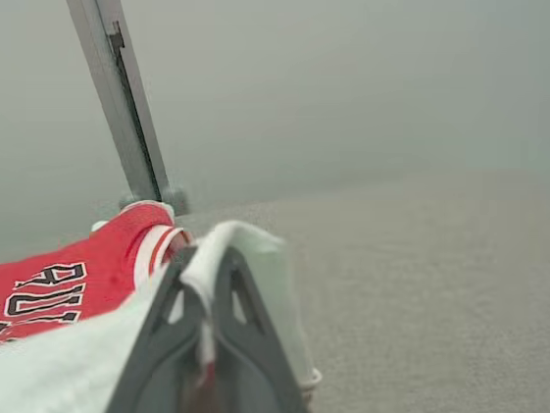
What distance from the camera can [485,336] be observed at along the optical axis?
308 millimetres

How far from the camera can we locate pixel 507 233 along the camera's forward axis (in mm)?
393

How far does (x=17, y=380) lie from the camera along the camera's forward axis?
116 mm

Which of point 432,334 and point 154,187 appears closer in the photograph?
point 432,334

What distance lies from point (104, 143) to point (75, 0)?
195 millimetres

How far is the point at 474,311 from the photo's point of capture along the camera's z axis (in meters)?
0.327

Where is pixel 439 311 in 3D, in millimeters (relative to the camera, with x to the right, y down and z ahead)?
(107, 69, 328)

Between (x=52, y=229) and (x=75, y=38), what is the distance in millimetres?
312

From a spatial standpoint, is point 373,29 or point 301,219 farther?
point 373,29

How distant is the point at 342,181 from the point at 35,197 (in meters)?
0.483

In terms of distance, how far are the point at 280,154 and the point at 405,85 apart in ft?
0.630

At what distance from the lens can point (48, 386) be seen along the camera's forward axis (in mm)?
115

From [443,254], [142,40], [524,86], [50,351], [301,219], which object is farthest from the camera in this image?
[524,86]

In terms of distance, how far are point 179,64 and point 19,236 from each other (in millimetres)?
400

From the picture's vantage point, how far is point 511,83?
0.699 metres

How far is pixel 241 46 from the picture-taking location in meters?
0.640

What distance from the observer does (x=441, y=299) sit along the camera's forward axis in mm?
337

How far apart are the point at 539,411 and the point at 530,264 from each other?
0.125 m

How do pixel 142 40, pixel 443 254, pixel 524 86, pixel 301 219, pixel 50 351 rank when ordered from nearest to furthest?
1. pixel 50 351
2. pixel 443 254
3. pixel 301 219
4. pixel 142 40
5. pixel 524 86

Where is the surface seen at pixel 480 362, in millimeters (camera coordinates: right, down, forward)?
(120, 92, 293)

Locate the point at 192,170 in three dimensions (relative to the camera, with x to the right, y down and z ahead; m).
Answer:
(-0.127, -0.057, 0.733)

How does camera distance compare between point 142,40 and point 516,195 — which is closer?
point 516,195

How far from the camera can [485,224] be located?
406 millimetres
